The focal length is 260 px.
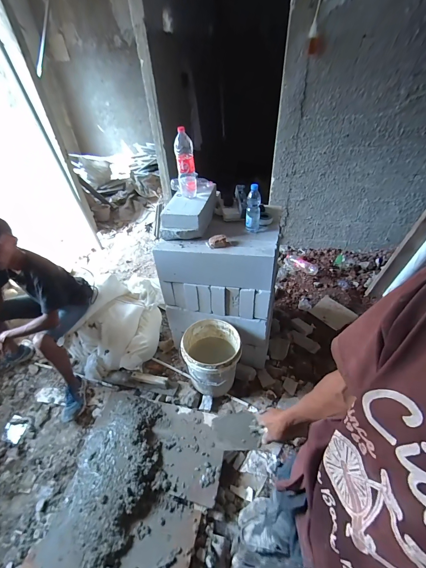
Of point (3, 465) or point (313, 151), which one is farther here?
point (313, 151)

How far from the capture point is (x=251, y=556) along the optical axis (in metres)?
1.054

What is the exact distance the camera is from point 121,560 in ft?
3.271

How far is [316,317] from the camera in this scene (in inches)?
79.16

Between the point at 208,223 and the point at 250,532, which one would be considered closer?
the point at 250,532

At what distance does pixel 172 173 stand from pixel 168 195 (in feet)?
0.892

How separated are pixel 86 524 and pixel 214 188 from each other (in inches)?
67.94

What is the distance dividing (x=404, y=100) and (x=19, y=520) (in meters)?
3.482

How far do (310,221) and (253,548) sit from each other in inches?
95.21

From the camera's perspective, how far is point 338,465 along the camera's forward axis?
0.356 metres

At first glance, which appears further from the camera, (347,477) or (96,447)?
(96,447)

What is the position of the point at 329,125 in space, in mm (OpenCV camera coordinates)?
(907, -1249, 2154)

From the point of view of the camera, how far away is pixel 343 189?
2.410 meters

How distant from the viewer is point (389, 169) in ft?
7.418

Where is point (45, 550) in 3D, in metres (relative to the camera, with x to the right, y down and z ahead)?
(-0.697, 1.109, 1.030)

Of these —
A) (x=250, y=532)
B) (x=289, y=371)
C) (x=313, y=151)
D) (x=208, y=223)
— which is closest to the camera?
(x=250, y=532)

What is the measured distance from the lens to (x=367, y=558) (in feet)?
0.932

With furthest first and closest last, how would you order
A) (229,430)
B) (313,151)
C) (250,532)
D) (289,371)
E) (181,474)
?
(313,151)
(289,371)
(181,474)
(250,532)
(229,430)

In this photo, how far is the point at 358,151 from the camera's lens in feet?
7.283

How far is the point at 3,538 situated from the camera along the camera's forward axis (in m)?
1.126

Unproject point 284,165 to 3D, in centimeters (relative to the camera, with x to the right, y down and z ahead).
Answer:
(60.7, -102.5, 234.6)

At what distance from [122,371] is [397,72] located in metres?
2.797

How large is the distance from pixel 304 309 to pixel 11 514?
7.014 feet
